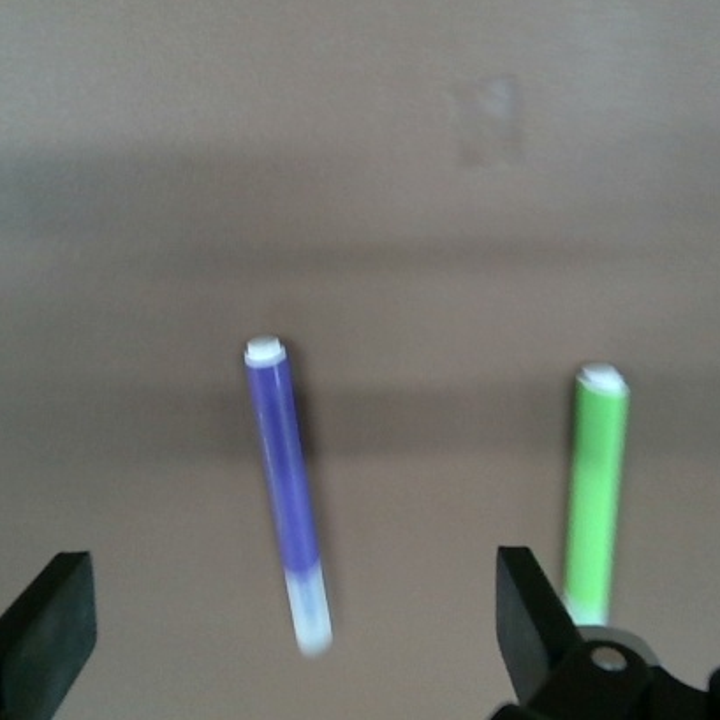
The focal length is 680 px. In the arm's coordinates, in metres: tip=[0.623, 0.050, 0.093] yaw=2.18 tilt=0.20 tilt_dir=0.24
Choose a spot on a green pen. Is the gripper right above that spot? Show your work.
Green pen: pixel (595, 474)
Spot straight below the gripper: (333, 396)
Gap right in the image ≈ 0.100 m
Gap up in the image ≈ -0.028 m
Image right, in the arm's axes = (cos(yaw), sin(yaw)) = (cos(2.18), sin(2.18)) = (-0.572, 0.820)
Image up, in the arm's axes = (-sin(yaw), cos(yaw)) = (-0.820, -0.572)
Move = gap right × image right + gap up × image up = 0.100 × (-0.572, 0.820) + (-0.028) × (-0.820, -0.572) = (-0.034, 0.098) m
Goal = tip + move = (0.623, 0.050) + (-0.034, 0.098) = (0.589, 0.148) m
Distance to move = √((-0.034)² + 0.098²) = 0.104 m
Lined up (within 0.02 m)? 0.104 ≥ 0.02, so no
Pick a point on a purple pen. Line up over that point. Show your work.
Purple pen: pixel (286, 483)
Spot straight below the gripper: (333, 396)
Gap right in the image ≈ -0.018 m
Gap up in the image ≈ -0.033 m
Image right, in the arm's axes = (cos(yaw), sin(yaw)) = (cos(2.18), sin(2.18)) = (-0.572, 0.820)
Image up, in the arm's axes = (-sin(yaw), cos(yaw)) = (-0.820, -0.572)
Move = gap right × image right + gap up × image up = -0.018 × (-0.572, 0.820) + (-0.033) × (-0.820, -0.572) = (0.037, 0.004) m
Goal = tip + move = (0.623, 0.050) + (0.037, 0.004) = (0.660, 0.054) m
Distance to move = √(0.037² + 0.004²) = 0.037 m
Lined up already (within 0.02 m)? 0.037 ≥ 0.02, so no
